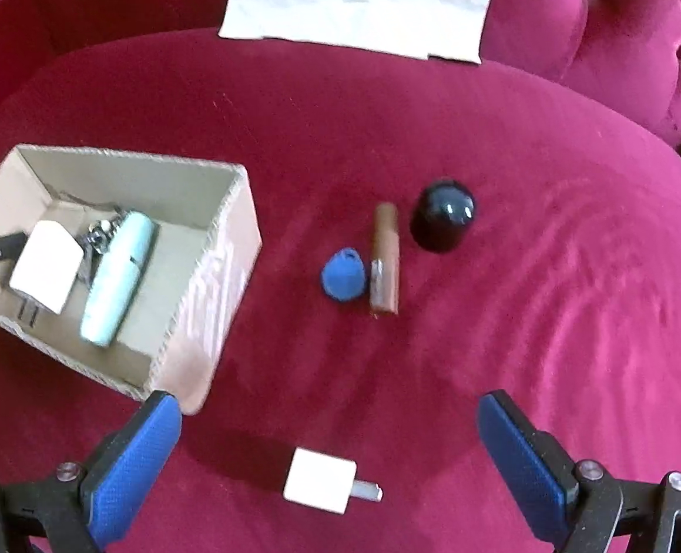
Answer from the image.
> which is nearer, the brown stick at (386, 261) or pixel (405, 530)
Pixel (405, 530)
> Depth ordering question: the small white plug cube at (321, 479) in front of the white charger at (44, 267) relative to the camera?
Yes
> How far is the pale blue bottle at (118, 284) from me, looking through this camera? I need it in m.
~0.189 m
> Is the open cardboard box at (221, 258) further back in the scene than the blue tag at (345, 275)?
No
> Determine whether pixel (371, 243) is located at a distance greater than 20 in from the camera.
No
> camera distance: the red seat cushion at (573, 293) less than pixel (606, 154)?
Yes
